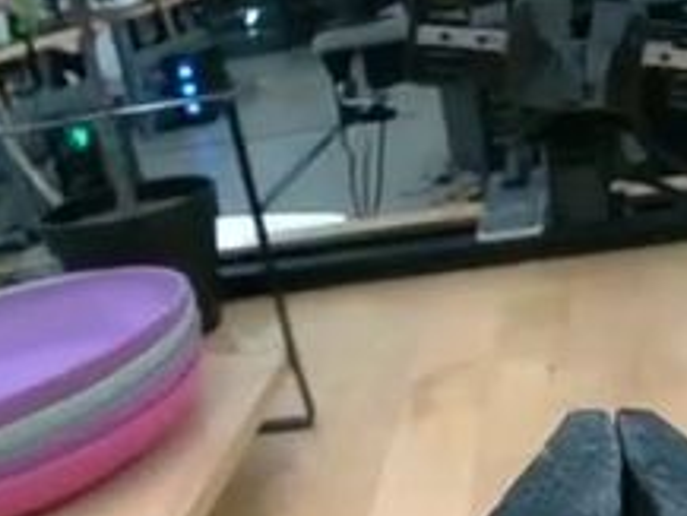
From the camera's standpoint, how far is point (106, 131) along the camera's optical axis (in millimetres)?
730

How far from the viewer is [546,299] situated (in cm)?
66.2

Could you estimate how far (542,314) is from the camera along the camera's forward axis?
640mm

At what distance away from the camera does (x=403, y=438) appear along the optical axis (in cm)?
52.6

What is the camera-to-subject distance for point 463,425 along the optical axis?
0.52 meters

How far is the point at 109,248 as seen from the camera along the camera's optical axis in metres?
0.69

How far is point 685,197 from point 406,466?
0.35 meters

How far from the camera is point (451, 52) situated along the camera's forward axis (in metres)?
0.57

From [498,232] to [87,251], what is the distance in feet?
0.92

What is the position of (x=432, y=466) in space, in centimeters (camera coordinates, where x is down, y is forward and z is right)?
(10.0, 49.0, 4.4)

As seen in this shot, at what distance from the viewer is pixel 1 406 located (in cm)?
39.8

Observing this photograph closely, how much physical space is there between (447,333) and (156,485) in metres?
0.26

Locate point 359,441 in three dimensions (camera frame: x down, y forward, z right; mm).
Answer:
(95, 534, 10)

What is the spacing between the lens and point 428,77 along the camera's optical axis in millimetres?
574

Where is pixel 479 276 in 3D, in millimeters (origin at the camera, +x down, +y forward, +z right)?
(14, 731, 99)

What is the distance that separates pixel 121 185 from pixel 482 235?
252 mm

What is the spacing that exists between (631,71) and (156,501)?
0.32 metres
